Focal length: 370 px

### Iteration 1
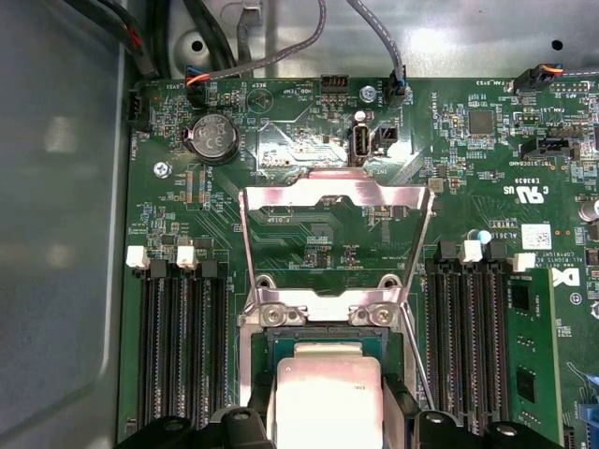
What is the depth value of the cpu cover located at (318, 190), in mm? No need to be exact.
The depth is 117 mm.
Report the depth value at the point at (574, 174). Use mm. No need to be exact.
The camera is 168 mm from the point at (574, 174).
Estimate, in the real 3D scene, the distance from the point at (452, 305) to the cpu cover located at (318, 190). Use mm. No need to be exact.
roughly 86 mm
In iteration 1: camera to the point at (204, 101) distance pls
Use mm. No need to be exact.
About 172 mm from the camera.
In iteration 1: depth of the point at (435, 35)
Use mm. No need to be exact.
Estimated at 189 mm.

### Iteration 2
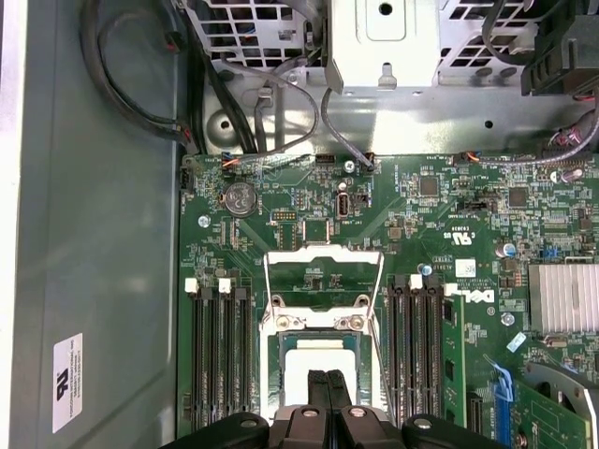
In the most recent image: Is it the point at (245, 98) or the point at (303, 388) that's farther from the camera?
Farther: the point at (245, 98)
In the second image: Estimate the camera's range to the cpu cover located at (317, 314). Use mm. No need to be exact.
Around 230 mm.
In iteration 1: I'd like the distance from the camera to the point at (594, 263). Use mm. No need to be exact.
That's 163 mm.
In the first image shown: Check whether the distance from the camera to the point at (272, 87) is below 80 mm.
nope
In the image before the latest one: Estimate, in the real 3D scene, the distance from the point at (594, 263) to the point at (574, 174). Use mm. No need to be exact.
I'd say 41 mm.
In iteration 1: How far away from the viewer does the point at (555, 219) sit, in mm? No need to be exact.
That's 166 mm.
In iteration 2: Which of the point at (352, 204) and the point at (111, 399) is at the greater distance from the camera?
The point at (352, 204) lies farther out.
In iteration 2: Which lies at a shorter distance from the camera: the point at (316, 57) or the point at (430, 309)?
Closer: the point at (316, 57)
